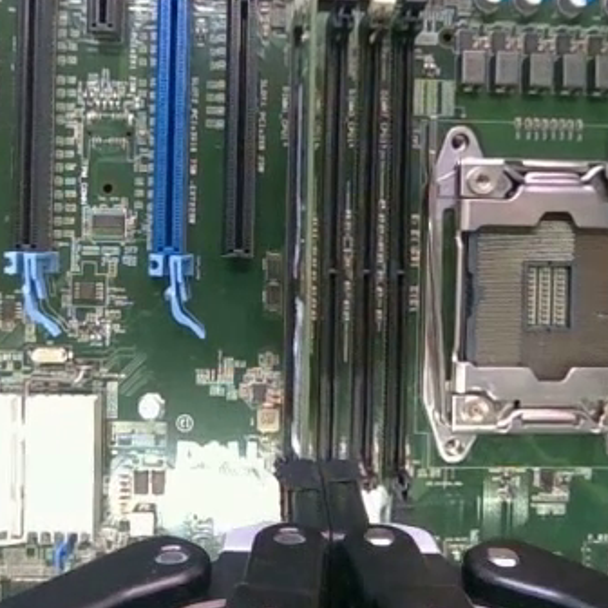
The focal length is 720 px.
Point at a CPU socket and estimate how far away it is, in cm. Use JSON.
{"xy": [551, 319], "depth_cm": 22.0}
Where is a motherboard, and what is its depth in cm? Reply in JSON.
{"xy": [232, 147], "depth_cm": 21.6}
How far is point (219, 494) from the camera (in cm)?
21.8
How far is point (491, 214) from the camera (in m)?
0.21
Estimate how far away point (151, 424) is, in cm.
21.7
